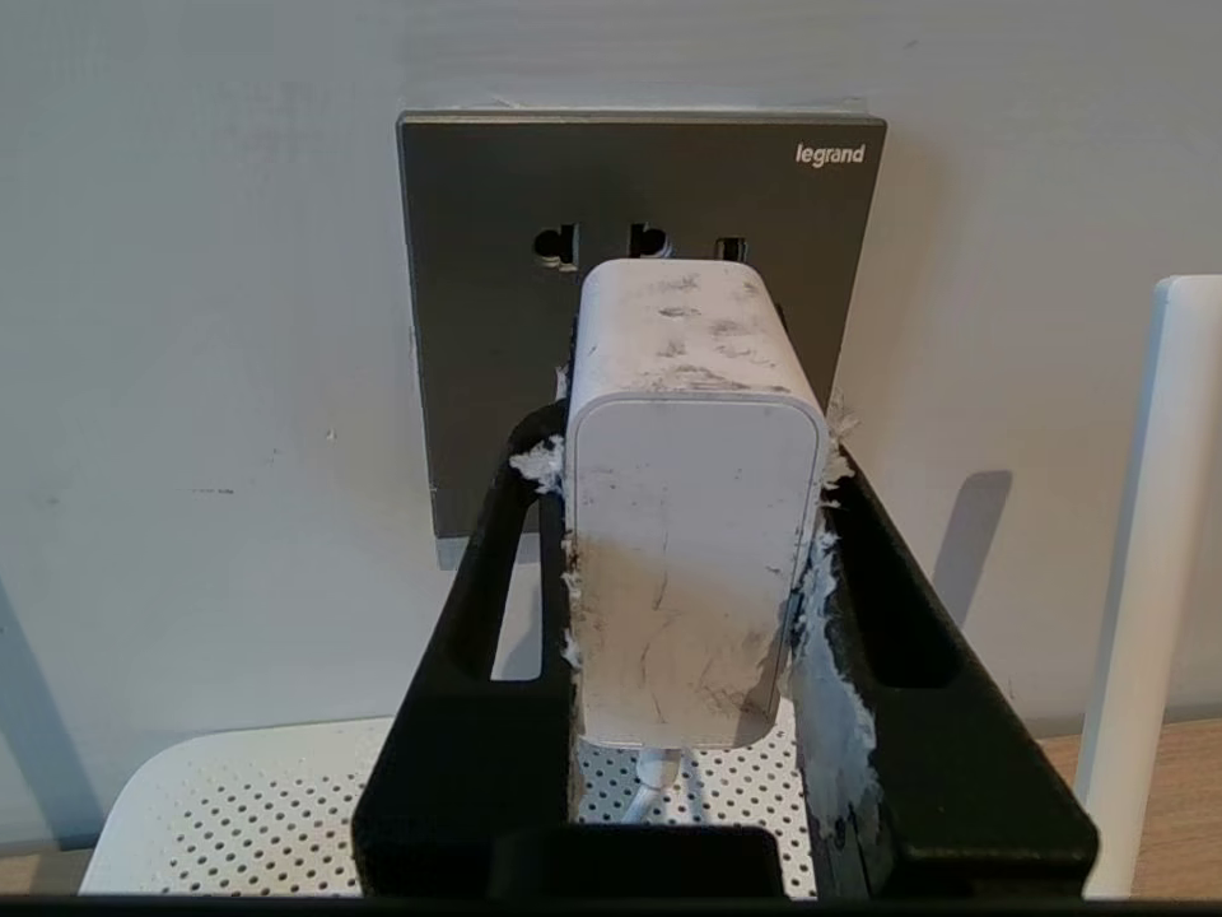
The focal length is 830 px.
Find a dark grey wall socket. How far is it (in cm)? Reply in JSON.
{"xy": [551, 192], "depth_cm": 13.9}
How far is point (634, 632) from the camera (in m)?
0.11
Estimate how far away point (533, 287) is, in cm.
14.8
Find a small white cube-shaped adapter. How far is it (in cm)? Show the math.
Pixel: (698, 441)
Edge pixels: (567, 500), (816, 509)
Size in pixels = √((816 − 567)² + (509 − 500)²) = 249 px
Physical size ≈ 2.9 cm
Depth = focal length × physical size ÷ size in pixels = 830 × 2.9 ÷ 249 = 9.7 cm
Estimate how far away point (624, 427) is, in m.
0.09
